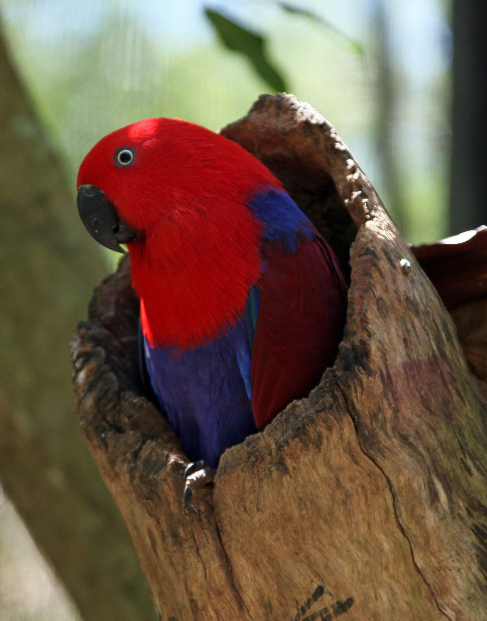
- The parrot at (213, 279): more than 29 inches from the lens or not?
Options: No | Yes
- No
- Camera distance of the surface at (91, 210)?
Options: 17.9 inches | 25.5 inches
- 17.9 inches
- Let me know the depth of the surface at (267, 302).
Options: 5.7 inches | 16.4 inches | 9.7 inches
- 16.4 inches
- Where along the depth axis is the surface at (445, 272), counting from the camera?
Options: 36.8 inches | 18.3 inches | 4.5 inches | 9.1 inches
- 18.3 inches
